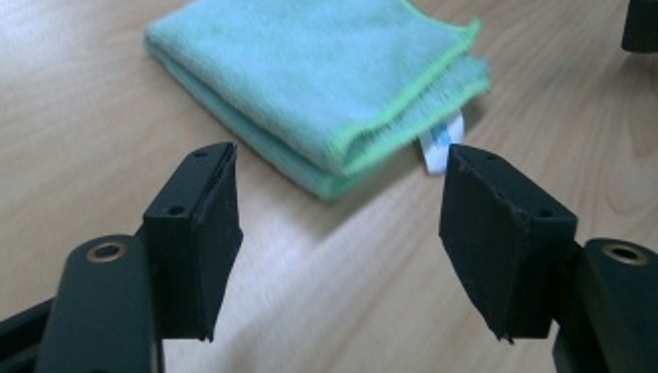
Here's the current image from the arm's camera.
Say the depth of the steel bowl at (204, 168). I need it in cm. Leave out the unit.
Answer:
Not visible
